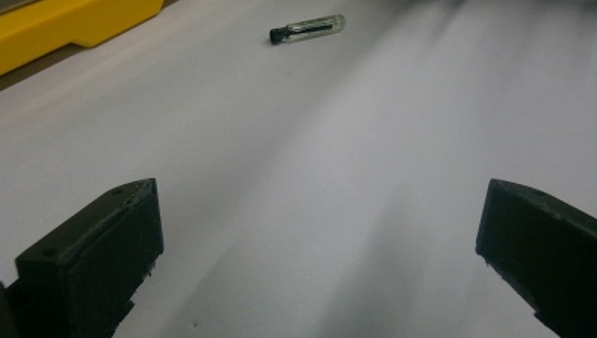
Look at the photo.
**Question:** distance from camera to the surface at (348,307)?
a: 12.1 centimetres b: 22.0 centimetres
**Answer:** a

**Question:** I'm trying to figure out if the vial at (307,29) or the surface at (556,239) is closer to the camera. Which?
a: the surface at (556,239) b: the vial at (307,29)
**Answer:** a

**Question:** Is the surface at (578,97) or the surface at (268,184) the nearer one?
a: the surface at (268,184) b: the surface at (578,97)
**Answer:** a

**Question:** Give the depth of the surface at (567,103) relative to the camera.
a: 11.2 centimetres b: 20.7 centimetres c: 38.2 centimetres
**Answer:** b

